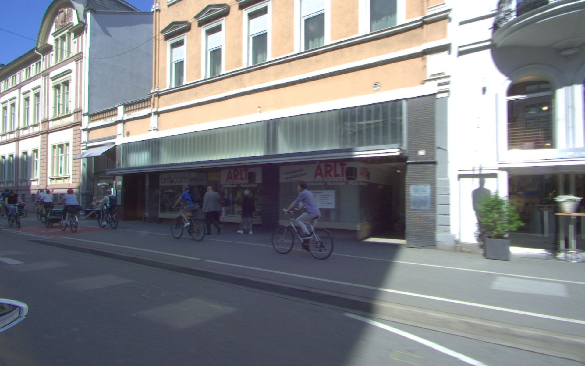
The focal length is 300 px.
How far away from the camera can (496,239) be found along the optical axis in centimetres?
747

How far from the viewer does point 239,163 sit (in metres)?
11.1

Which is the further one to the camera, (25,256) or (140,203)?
(140,203)

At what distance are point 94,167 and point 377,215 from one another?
59.6 ft

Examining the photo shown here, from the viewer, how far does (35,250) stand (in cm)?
859

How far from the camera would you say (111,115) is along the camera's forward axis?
714 inches

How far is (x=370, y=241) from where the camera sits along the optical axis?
989cm

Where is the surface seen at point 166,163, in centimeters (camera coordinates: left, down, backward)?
(623, -117, -1479)

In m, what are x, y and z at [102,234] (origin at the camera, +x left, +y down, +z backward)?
(7.26, 1.67, -11.41)

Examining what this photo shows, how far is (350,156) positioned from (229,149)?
6898 mm

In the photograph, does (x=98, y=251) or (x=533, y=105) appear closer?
(x=98, y=251)

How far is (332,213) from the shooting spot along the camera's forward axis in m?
10.3

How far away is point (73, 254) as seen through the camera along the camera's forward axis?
8.03 m

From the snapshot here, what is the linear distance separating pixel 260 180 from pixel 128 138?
9316mm

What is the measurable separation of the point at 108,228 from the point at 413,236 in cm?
1234

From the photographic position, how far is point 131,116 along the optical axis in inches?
660

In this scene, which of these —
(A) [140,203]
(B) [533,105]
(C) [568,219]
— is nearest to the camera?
(C) [568,219]

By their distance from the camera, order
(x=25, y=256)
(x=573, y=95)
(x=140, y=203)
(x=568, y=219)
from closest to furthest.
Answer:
(x=573, y=95) < (x=25, y=256) < (x=568, y=219) < (x=140, y=203)

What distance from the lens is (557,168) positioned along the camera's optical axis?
7772 mm

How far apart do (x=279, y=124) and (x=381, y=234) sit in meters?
5.81

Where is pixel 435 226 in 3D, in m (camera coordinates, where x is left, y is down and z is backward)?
(-4.04, 1.04, -8.49)

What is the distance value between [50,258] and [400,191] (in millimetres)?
13676

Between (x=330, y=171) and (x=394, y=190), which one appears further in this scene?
(x=394, y=190)
